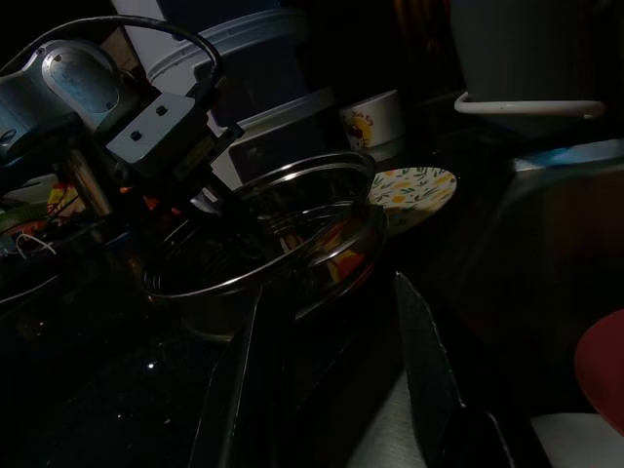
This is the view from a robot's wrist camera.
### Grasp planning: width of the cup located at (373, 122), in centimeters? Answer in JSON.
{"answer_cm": 7.7}

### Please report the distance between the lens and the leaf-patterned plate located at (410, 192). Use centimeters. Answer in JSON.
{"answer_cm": 37.8}

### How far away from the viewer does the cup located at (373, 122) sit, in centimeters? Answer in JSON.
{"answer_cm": 51.4}

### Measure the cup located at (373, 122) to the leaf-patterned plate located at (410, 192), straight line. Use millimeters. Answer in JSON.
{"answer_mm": 171}

